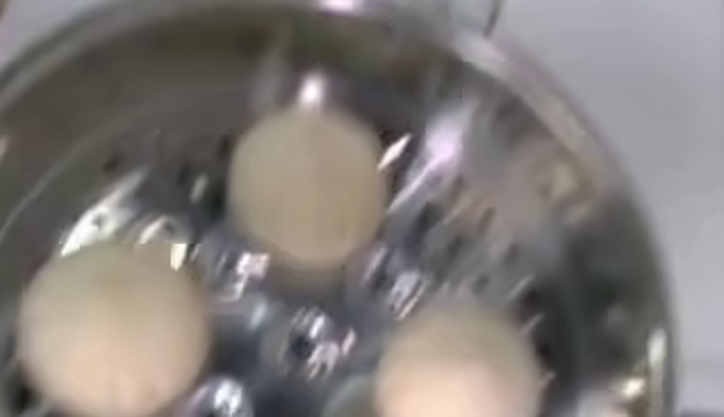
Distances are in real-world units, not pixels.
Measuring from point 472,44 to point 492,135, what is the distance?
47 millimetres

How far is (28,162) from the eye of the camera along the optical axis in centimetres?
33.7

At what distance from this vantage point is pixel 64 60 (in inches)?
12.28

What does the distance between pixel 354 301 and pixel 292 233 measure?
1.71 inches

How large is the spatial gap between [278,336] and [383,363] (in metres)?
0.050

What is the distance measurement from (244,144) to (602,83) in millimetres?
390

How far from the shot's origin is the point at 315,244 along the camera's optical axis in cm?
34.4

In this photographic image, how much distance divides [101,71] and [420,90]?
15.0 centimetres

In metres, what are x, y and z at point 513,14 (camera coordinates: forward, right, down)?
(0.650, 0.131, -0.166)

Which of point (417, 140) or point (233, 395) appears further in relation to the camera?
point (417, 140)

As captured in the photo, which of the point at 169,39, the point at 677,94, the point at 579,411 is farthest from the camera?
the point at 677,94

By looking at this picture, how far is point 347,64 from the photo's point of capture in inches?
15.13

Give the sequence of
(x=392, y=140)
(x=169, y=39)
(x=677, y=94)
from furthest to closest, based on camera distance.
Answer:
1. (x=677, y=94)
2. (x=392, y=140)
3. (x=169, y=39)

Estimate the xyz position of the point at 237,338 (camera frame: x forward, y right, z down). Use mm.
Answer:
(334, -55, 58)

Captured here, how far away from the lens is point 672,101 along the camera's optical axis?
2.101 feet

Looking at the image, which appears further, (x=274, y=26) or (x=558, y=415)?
(x=274, y=26)

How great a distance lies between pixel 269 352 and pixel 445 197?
0.118 m

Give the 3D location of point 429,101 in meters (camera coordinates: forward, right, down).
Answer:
(0.384, 0.035, -0.054)

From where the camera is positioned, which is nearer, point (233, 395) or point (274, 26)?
point (233, 395)

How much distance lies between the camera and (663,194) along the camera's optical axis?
0.596 meters

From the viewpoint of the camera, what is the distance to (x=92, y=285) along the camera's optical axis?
0.946ft

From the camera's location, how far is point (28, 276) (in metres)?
0.334

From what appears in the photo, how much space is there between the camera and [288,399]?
1.068 feet
